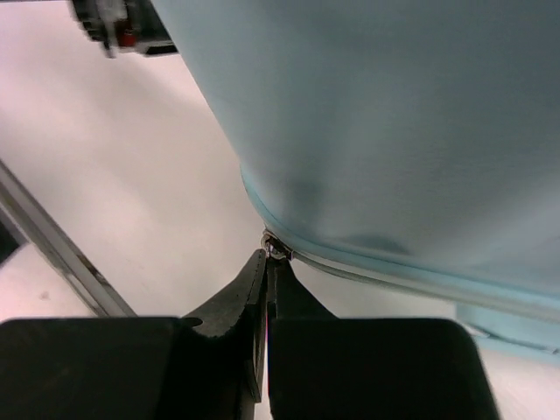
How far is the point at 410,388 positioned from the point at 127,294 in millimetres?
265

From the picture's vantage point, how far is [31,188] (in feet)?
0.971

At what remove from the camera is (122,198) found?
11.00 inches

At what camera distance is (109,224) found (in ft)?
0.902

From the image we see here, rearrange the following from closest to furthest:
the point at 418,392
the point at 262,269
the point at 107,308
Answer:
the point at 418,392
the point at 262,269
the point at 107,308

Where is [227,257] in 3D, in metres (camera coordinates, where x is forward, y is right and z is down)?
(0.253, -0.040, 0.033)

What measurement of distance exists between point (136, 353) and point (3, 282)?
1.072 ft

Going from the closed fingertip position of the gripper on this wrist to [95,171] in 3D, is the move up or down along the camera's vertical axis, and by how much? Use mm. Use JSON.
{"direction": "up", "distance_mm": 53}

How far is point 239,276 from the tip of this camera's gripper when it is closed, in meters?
0.039

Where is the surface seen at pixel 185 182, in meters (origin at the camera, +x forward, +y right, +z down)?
(0.274, -0.076, -0.024)

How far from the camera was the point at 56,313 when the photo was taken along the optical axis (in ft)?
0.859

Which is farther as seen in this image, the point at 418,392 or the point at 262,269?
the point at 262,269

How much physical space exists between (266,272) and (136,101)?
0.822 ft

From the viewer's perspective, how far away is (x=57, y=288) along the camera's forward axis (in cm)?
26.6

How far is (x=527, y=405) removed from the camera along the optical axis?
201 mm

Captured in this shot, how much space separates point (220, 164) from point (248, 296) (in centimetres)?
19.4

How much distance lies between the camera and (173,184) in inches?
10.83

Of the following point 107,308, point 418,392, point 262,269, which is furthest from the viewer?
point 107,308

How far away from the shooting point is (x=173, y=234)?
26.4cm

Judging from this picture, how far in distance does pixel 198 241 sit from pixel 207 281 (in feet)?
0.102

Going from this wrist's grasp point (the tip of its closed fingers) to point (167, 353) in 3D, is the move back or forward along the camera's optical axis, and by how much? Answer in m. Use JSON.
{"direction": "back", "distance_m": 0.117}

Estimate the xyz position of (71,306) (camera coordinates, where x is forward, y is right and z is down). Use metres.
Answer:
(0.260, -0.160, 0.072)

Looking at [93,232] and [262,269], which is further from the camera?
[93,232]

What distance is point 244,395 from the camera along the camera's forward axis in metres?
0.062

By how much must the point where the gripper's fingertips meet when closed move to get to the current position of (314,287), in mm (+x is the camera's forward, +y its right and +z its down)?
(90, 28, 32)

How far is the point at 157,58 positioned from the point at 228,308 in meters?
0.297

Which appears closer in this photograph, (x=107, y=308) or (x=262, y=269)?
(x=262, y=269)
